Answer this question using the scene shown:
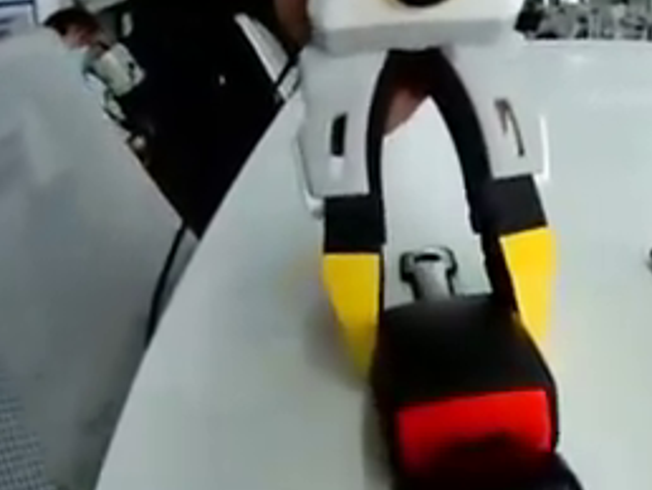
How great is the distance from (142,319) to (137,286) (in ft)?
0.072

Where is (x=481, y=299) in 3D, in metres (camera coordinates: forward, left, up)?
(0.185, -0.055, -0.019)

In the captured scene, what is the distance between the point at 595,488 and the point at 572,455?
0.047ft

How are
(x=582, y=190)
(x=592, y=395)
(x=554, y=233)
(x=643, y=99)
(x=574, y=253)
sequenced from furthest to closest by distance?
(x=643, y=99)
(x=582, y=190)
(x=554, y=233)
(x=574, y=253)
(x=592, y=395)

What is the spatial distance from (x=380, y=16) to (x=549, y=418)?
13.6 cm

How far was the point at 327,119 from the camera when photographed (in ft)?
0.646

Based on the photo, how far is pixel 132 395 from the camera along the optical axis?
0.727ft

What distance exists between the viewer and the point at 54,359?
0.754 ft

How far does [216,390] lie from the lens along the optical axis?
0.210 metres

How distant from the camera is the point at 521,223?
0.184 metres

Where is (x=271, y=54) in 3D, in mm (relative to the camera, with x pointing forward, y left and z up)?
(1115, 136, 411)

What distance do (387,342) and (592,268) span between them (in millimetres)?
125

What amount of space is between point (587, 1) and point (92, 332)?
21.876ft

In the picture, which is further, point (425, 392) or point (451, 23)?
point (451, 23)

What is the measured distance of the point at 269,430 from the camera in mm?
181

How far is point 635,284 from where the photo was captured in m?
0.211

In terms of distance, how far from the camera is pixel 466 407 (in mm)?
129

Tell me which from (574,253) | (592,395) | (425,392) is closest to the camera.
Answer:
(425,392)

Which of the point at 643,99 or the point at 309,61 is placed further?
the point at 643,99

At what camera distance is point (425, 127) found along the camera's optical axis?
54.4cm

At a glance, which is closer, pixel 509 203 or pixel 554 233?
pixel 509 203

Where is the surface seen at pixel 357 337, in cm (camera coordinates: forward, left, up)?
(18.5, -1.1, -3.2)

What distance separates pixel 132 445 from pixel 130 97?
1.051 m
